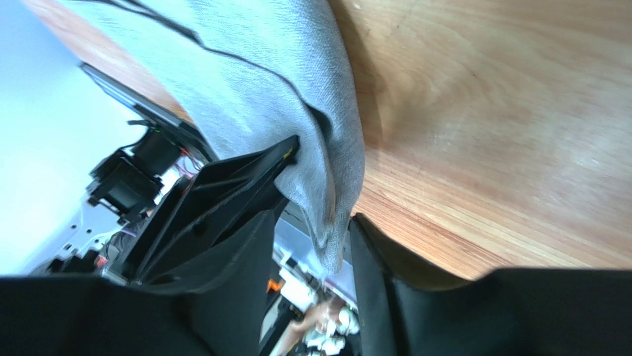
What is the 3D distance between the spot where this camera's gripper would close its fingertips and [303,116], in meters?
0.049

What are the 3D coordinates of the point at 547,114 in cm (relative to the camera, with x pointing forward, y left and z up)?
(9.3, -6.9, 1.8)

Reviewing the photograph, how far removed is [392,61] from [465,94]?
0.092ft

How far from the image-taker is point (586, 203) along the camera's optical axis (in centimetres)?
10.8

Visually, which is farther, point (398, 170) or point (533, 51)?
point (398, 170)

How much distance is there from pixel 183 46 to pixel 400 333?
0.211 m

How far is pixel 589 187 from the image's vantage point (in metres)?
0.102

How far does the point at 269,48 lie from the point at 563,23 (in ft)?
0.351

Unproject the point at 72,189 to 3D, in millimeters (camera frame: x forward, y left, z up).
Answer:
(736, 559, -28)

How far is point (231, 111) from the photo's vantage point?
23.7cm

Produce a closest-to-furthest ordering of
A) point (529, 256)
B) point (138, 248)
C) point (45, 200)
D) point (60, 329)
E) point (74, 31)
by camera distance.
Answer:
1. point (60, 329)
2. point (529, 256)
3. point (138, 248)
4. point (74, 31)
5. point (45, 200)

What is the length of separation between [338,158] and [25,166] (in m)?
0.770

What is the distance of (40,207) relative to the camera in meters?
0.700

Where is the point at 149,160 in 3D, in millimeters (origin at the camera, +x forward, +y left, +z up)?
(489, 251, 25)

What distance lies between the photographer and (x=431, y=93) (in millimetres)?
115

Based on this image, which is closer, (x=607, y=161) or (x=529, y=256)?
(x=607, y=161)

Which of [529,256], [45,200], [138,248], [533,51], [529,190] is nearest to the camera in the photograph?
[533,51]

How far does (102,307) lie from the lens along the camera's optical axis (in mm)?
34

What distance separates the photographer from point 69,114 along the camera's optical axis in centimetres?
65.9

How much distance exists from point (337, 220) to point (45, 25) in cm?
69.1

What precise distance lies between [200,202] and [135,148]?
34.9 cm

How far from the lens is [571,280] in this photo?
33mm

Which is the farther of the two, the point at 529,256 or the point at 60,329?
the point at 529,256

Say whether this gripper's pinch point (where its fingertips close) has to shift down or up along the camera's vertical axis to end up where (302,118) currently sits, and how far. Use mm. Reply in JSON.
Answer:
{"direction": "up", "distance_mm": 47}

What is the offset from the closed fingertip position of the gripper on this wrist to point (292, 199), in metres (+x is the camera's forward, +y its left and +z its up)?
(0.056, 0.012, 0.003)

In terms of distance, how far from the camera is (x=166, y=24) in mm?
202

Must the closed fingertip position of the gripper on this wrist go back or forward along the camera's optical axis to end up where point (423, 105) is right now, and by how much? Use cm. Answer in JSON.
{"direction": "back", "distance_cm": 2.7}
